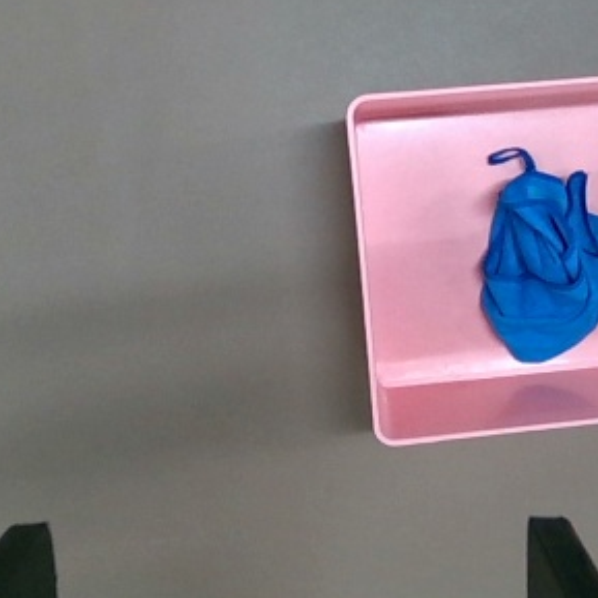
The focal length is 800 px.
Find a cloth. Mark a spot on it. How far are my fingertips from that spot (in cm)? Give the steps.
Where the fingertips would meet: at (291, 534), depth ≈ 16.4 cm
Cloth: at (549, 265), depth ≈ 61.0 cm
Forward = object depth − fingertip depth = 61.0 − 16.4 = 44.6 cm
Right of the fingertips ≈ 16.7 cm
Down from the fingertips ≈ -4.3 cm
Distance = √(forward² + right² + down²) = √(44.6² + 16.7² + (-4.3)²) = 47.8 cm
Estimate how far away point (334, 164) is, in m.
0.628
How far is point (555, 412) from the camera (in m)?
0.585
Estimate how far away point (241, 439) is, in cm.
65.3
